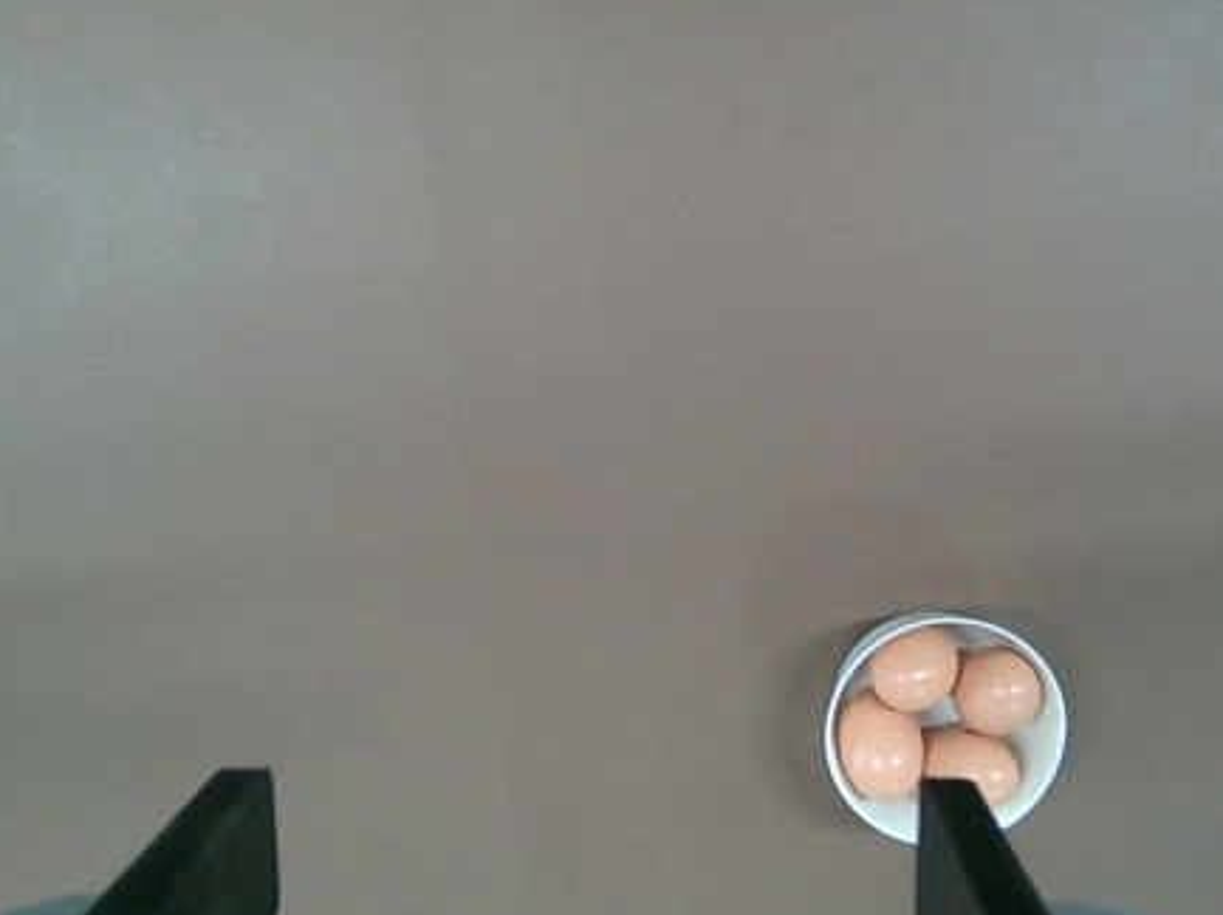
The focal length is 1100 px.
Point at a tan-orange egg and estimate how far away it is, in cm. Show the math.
Position in the image: (913, 667)
Opposite edges: (875, 691), (956, 650)
Apparent size = sqrt((956 - 875)^2 + (691 - 650)^2) = 91 px
Actual size: about 4.5 cm
Distance = focal length * actual size / apparent size = 1100 * 4.5 / 91 = 54.4 cm
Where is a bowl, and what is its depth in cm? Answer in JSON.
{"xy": [1040, 744], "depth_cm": 54.7}
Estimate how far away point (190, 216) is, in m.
0.54
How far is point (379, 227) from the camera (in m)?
0.55
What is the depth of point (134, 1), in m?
0.53
